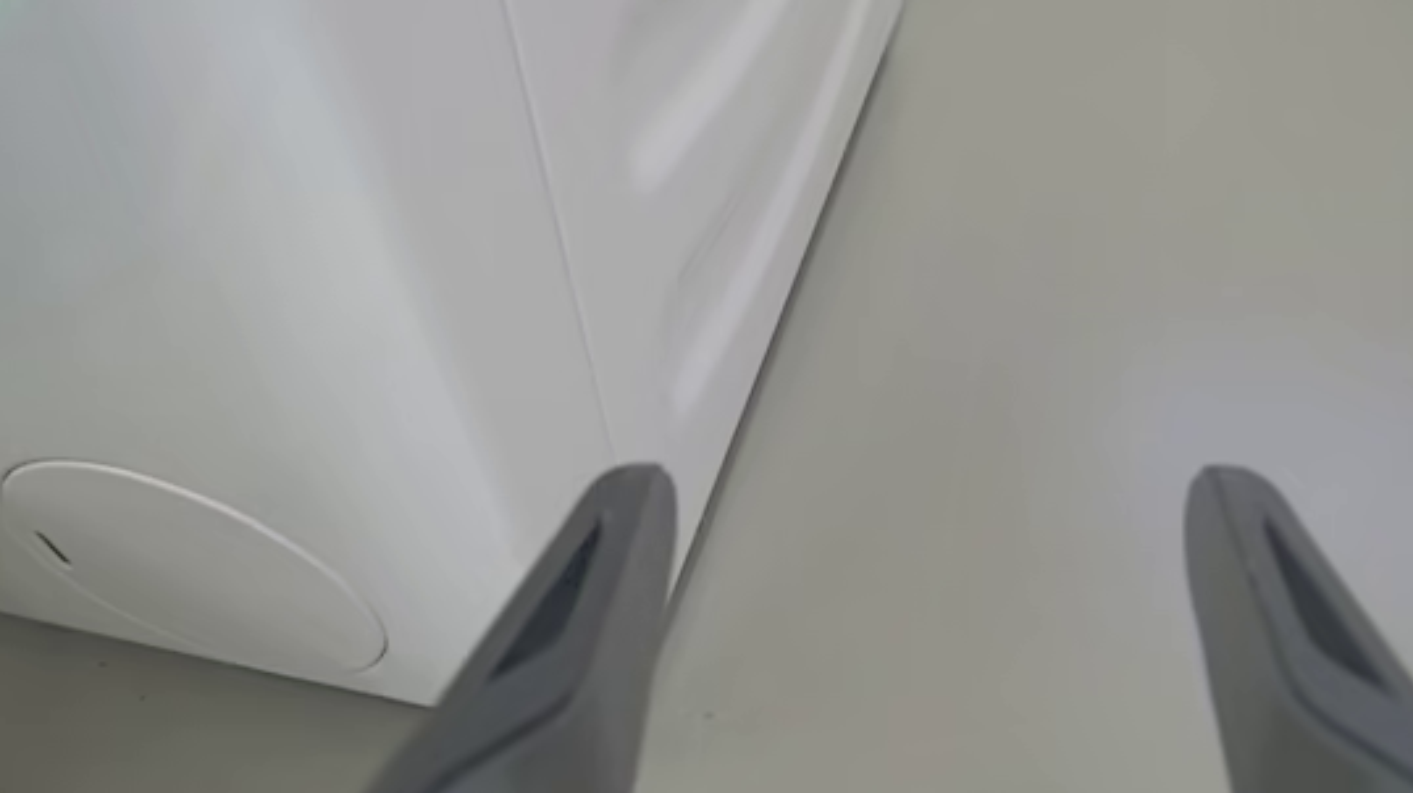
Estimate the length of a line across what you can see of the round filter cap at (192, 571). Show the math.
Real size ≈ 10.7 cm
Opposite edges: (3, 517), (385, 626)
Size in the image = √((385 - 3)² + (626 - 517)²) = 397 px
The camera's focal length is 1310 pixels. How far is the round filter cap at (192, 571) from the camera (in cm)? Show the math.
Distance from the camera = focal length × real size / size in the image = 1310 × 10.7 / 397 = 35.3 cm
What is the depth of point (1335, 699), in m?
0.077
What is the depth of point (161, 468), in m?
0.305
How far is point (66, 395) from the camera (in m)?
0.289
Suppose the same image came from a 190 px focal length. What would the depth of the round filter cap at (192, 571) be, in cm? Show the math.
Distance from the camera = focal length × real size / size in the image = 190 × 10.7 / 397 = 5.1 cm
